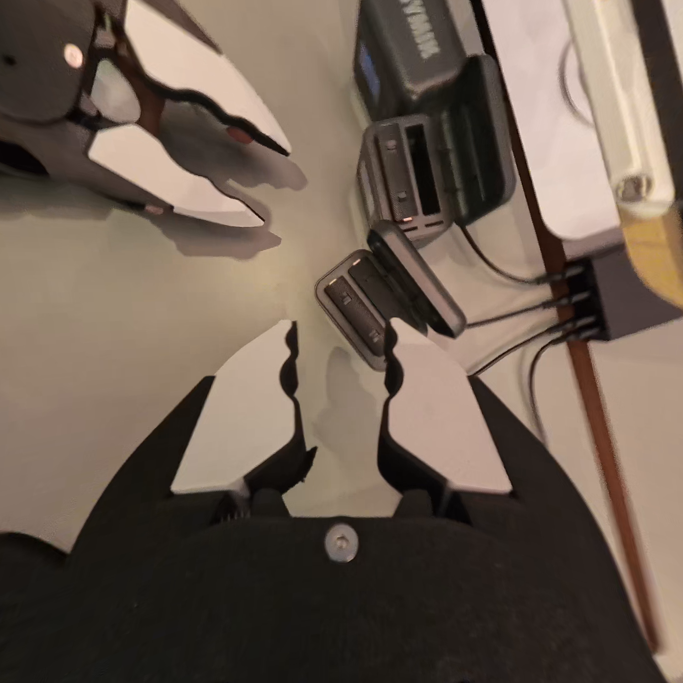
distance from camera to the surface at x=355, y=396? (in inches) The surface at x=355, y=396 sits about 9.6 inches away.
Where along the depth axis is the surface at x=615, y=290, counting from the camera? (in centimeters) It's 21.9 centimeters away.
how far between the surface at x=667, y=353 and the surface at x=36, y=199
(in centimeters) That's roughly 53.5 centimeters.
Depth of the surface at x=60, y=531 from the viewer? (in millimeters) Estimated at 238 millimeters.
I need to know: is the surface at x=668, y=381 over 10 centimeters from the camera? yep
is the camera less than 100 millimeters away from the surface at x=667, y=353 nope
